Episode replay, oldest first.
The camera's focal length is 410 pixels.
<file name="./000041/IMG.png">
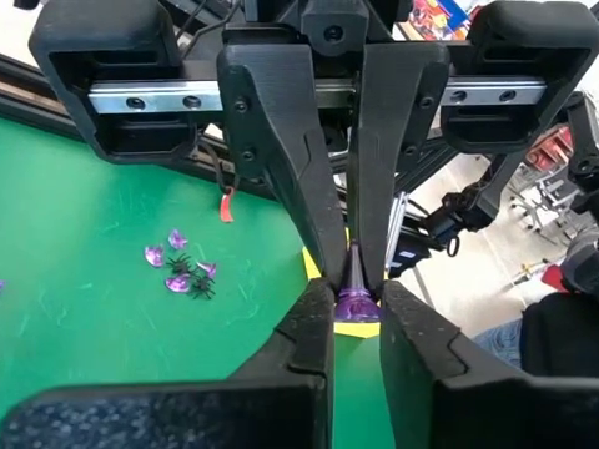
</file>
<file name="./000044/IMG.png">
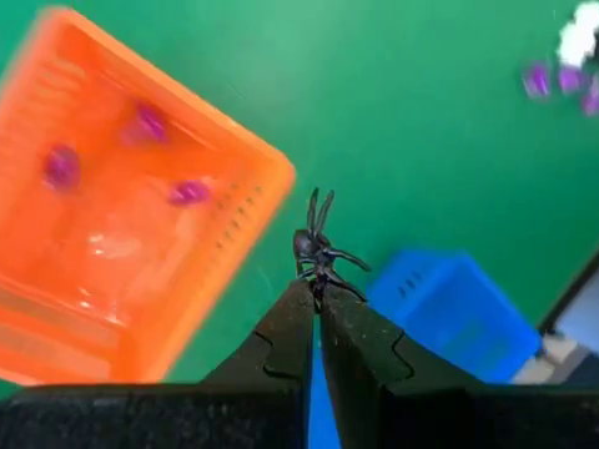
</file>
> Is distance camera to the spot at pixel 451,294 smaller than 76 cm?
yes
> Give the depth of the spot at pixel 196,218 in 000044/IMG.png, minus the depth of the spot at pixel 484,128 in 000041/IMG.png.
5.8 cm
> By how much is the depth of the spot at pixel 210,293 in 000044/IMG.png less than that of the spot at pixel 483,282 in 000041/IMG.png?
306.1 cm
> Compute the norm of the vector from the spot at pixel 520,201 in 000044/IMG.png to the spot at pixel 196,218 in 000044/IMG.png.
24.2 cm
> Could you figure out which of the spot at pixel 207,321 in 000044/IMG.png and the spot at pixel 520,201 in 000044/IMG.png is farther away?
the spot at pixel 520,201 in 000044/IMG.png
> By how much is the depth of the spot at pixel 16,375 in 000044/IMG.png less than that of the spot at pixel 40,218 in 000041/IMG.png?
19.1 cm
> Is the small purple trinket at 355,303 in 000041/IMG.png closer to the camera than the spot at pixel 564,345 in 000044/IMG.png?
yes
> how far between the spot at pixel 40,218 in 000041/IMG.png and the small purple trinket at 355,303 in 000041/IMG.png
35.7 cm
